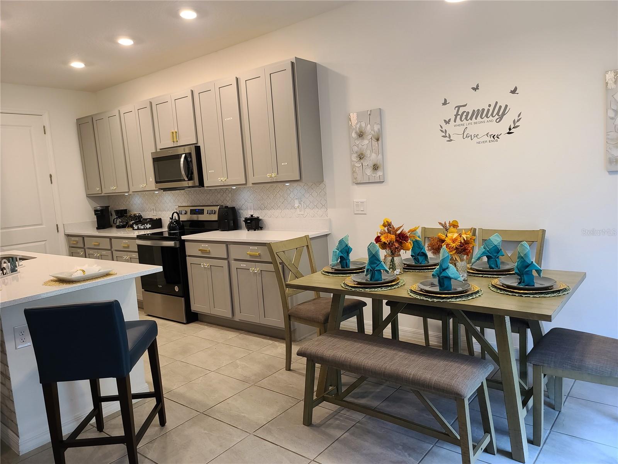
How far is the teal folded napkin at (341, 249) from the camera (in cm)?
305.8
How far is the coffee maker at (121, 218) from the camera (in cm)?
622.1
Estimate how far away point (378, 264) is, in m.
2.63
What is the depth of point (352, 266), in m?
3.08
